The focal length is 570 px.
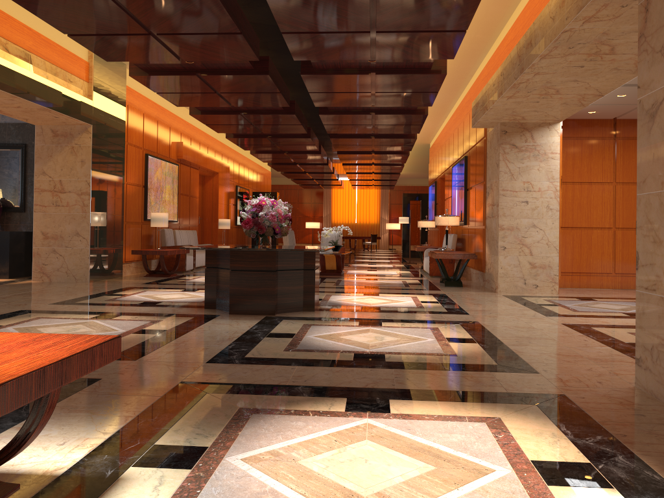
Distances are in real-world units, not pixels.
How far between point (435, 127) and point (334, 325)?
12.8 m

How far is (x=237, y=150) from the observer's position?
68.8 ft

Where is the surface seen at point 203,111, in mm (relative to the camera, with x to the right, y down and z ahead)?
(-2596, -2314, 11648)

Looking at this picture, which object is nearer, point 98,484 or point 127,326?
point 98,484

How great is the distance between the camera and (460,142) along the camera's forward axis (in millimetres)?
13146

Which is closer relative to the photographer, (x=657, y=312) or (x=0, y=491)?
(x=0, y=491)

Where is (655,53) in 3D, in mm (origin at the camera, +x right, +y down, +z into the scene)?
(1902, -1013, 3374)

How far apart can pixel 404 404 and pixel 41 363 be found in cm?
199

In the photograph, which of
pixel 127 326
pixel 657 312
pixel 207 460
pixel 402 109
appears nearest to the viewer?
pixel 207 460

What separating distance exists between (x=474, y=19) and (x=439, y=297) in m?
4.21

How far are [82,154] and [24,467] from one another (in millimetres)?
8681

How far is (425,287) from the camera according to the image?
9.96m

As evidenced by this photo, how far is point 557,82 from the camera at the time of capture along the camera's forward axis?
6766 millimetres

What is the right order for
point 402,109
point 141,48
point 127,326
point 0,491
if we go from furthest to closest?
point 402,109 → point 141,48 → point 127,326 → point 0,491

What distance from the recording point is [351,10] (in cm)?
606

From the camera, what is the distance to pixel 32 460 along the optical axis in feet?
7.53

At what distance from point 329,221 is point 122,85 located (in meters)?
23.3

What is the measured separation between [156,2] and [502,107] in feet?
15.8

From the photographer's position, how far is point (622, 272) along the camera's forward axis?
33.2ft

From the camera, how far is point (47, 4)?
6026mm

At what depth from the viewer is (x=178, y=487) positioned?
2.07 metres

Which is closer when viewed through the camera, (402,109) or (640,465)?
(640,465)

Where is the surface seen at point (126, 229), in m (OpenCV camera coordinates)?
(-4.13, 0.06, 11.57)
